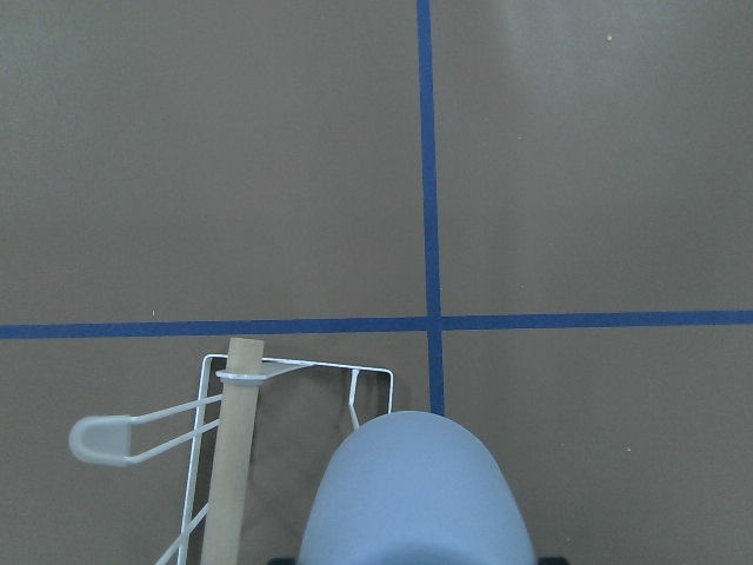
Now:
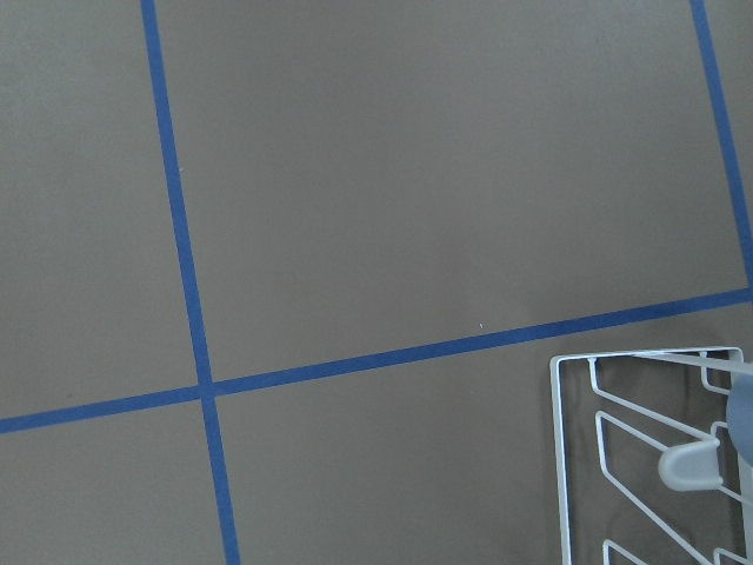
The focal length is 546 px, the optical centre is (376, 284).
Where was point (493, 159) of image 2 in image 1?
[199, 152]
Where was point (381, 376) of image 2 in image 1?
[45, 345]
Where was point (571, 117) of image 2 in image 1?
[282, 124]
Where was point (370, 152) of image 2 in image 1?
[83, 127]
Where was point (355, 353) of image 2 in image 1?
[25, 319]
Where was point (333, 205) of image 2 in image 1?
[37, 172]
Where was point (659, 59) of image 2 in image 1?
[379, 82]
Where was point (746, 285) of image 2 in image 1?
[425, 314]
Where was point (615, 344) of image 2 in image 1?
[277, 351]
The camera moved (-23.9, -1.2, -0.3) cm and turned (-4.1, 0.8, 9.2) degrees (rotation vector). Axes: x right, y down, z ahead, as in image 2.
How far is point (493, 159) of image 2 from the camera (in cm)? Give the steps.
In image 1: (199, 152)
Lens distortion: small
Corrected for the turn = (199, 152) rotated by (4.1, -0.8, -9.2) degrees = (165, 141)
Shift in x = 165 - 493 = -328 px
Pixels from centre = 165 - 376 = -211 px
Depth = (focal length · move right - pixels from centre · move ahead) / shift = (546 · (-23.9) - (-211) · (-0.3)) / (-328) = (-13049.4 - 63.3) / (-328) = -13112.7 / (-328) = 40.0 cm
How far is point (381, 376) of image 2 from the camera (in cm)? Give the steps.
In image 1: (45, 345)
Lens distortion: small
Corrected for the turn = (45, 345) rotated by (4.1, -0.8, -9.2) degrees = (48, 359)
Shift in x = 48 - 381 = -333 px
Pixels from centre = 48 - 376 = -328 px
Depth = (focal length · move right - pixels from centre · move ahead) / shift = (546 · (-23.9) - (-328) · (-0.3)) / (-333) = (-13049.4 - 98.4) / (-333) = -13147.8 / (-333) = 39.5 cm
